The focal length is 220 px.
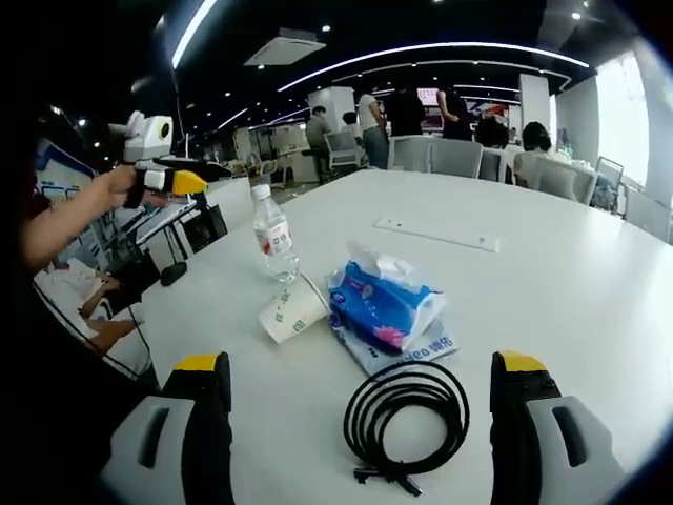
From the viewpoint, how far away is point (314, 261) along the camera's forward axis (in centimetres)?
45.6

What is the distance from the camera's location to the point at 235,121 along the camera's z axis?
13.951 feet

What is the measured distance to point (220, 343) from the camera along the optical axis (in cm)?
29.0

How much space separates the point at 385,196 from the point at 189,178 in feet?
2.09

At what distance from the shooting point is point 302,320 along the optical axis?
0.27 metres

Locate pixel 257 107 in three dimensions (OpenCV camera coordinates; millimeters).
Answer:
(-2446, -3765, 4276)

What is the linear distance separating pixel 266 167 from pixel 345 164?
2203 millimetres

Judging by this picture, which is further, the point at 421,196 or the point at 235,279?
the point at 421,196

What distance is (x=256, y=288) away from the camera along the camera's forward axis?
1.322 ft

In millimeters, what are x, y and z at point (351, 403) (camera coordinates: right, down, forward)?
(-3, 157, 203)

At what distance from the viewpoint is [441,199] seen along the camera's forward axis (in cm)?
67.9

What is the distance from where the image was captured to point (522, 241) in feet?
1.36

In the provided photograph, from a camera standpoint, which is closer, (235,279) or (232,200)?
(235,279)

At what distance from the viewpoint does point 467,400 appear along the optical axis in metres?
0.18

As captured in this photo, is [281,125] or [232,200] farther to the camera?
[281,125]

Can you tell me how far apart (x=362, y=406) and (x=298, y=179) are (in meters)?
4.54

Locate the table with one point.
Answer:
(547, 274)

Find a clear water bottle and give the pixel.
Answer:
[273,237]

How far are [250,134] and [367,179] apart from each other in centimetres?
500.5
